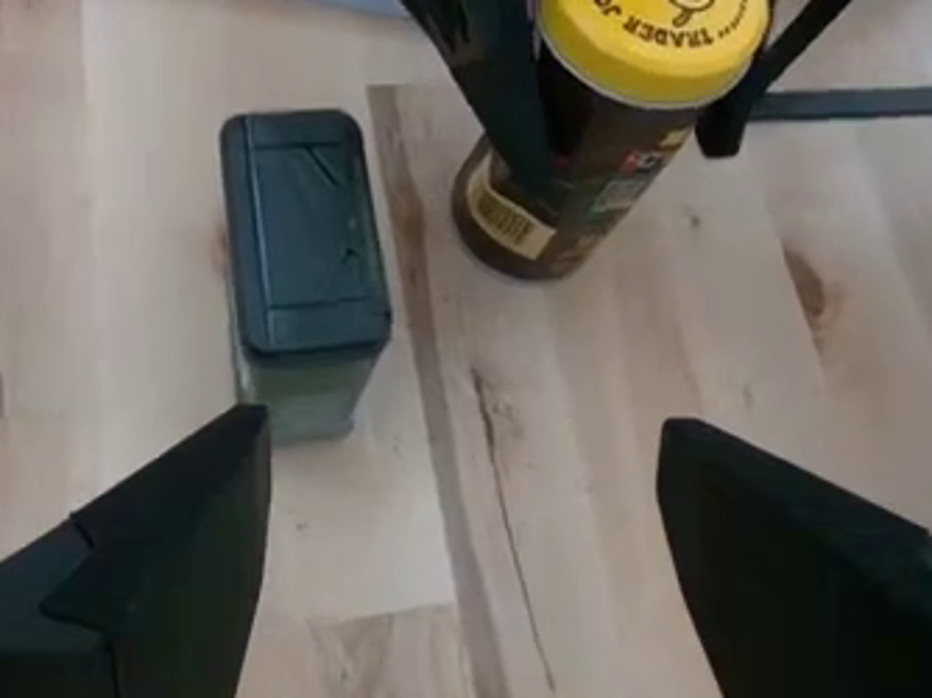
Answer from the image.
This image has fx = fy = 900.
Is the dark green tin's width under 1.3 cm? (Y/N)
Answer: N.
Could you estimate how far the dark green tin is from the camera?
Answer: That's 18.7 cm.
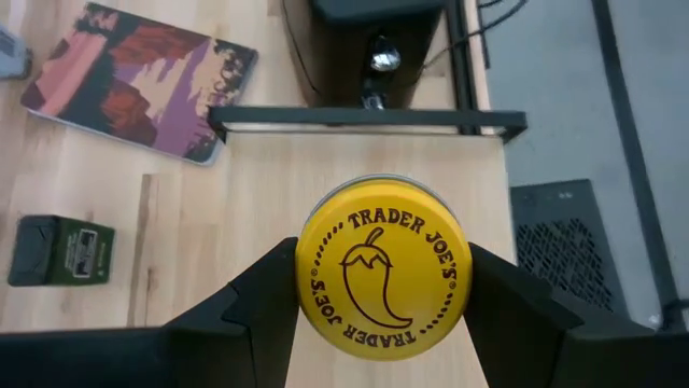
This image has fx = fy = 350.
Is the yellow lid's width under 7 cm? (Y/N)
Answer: Y.
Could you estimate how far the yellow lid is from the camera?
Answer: That's 8.9 cm.
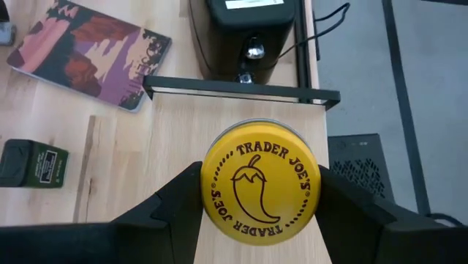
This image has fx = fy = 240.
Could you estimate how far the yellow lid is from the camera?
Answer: That's 8.7 cm.
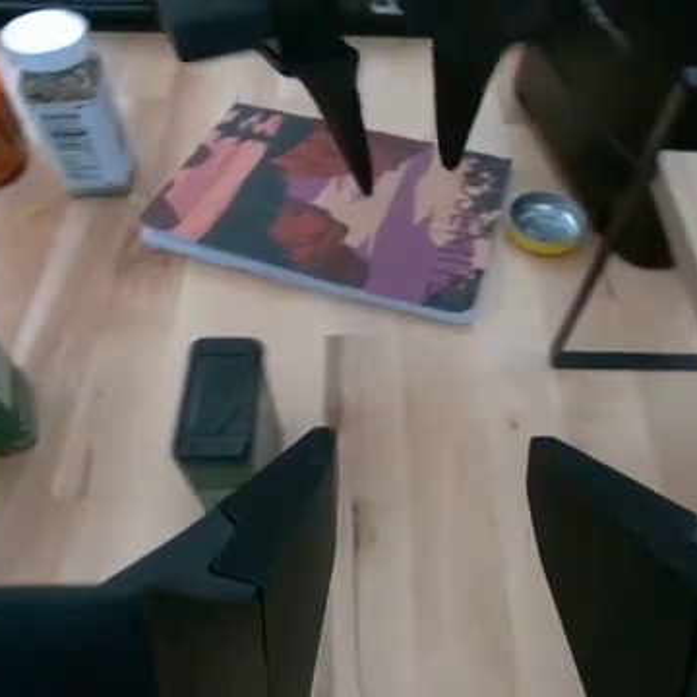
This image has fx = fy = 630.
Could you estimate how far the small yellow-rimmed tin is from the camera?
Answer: That's 42.1 cm.
